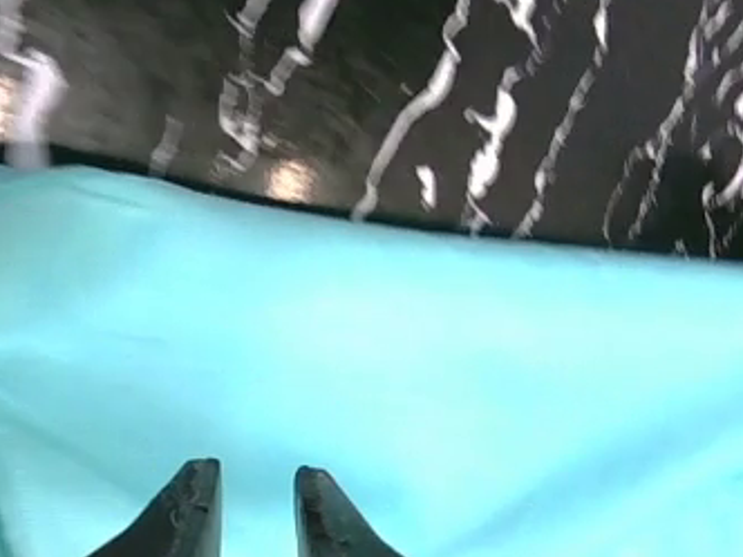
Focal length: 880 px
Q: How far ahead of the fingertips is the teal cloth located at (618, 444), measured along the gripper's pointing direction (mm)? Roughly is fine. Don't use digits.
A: one hundred twelve millimetres
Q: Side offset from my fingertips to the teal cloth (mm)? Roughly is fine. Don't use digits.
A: right by one hundred thirty-four millimetres
